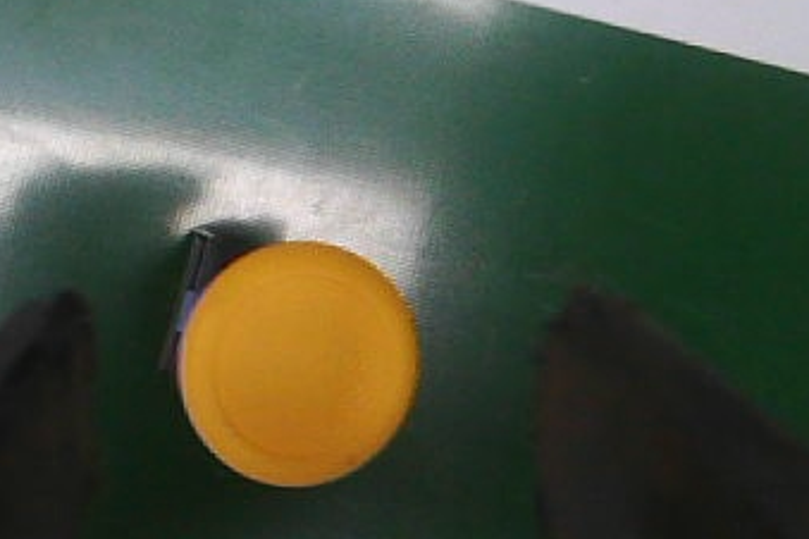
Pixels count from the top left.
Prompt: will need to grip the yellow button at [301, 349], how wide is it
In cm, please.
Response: Around 3.8 centimetres.

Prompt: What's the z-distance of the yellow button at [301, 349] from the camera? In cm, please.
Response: Around 18.4 centimetres.

